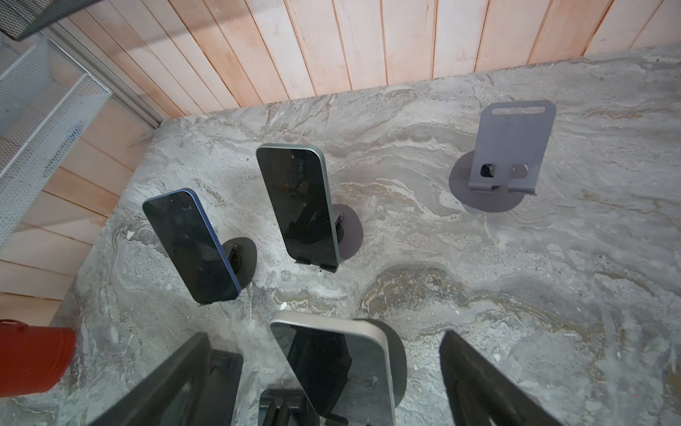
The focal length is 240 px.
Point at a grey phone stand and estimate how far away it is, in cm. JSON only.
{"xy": [495, 173], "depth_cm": 25.0}
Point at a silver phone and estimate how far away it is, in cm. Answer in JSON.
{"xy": [334, 351], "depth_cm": 14.1}
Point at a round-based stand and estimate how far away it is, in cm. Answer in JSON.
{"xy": [239, 249], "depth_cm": 38.0}
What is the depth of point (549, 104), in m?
0.21
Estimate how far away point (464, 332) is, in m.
0.24
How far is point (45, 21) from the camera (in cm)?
32.4
